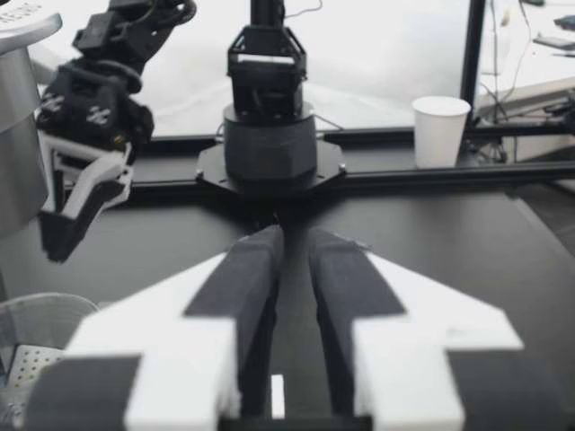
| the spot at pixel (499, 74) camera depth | 1.116 m |
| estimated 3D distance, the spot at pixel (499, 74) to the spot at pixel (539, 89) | 0.081 m |
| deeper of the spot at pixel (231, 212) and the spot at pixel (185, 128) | the spot at pixel (185, 128) |
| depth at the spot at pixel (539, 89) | 1.084 m |
